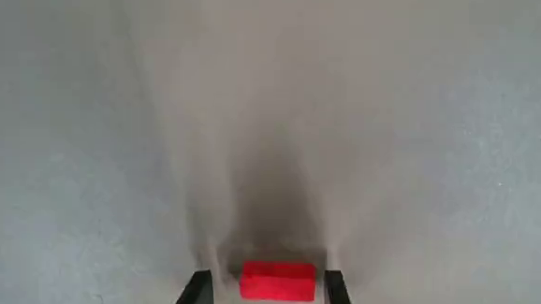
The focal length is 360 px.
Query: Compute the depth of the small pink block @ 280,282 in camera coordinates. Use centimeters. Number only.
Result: 15.1
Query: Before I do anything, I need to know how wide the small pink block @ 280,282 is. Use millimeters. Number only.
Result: 15
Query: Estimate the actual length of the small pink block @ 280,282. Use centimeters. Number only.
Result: 3.1
